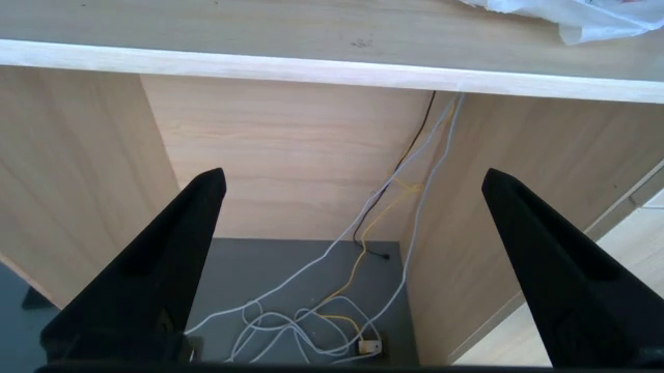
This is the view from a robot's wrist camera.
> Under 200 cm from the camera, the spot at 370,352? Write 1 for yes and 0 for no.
1
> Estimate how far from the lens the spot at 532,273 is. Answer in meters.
I'd say 0.100 m.
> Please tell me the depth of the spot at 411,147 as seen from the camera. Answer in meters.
Roughly 0.968 m from the viewpoint.
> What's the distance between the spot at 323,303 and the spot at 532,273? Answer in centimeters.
110.7 cm or so.
